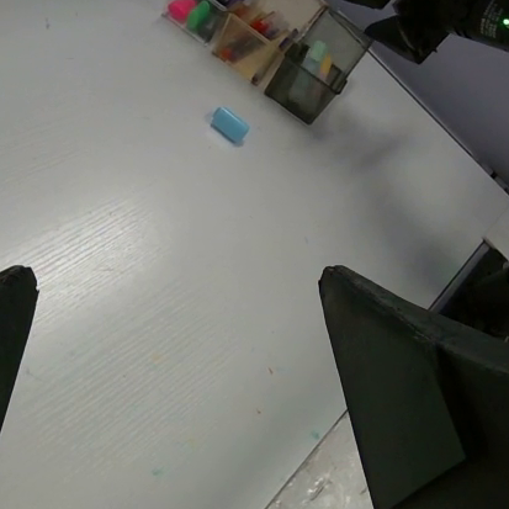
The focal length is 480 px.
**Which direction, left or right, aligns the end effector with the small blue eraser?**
right

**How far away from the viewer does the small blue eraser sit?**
53.6 centimetres

